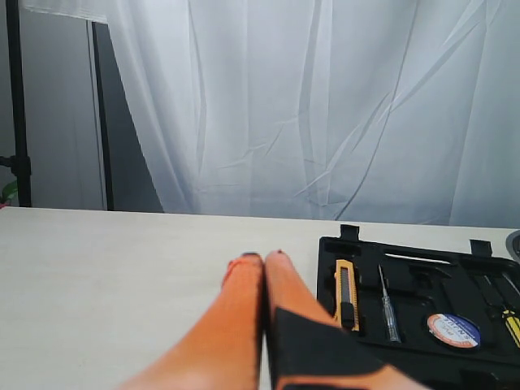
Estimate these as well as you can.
[request] If we only count the gripper's forward direction, how far is the case at x=416, y=299 from the fingertips?
[reply] 25.9 centimeters
[request] What translation, sideways and vertical only, points the jaws at the case at x=416, y=299?
[reply] 16.8 centimeters right, 20.4 centimeters down
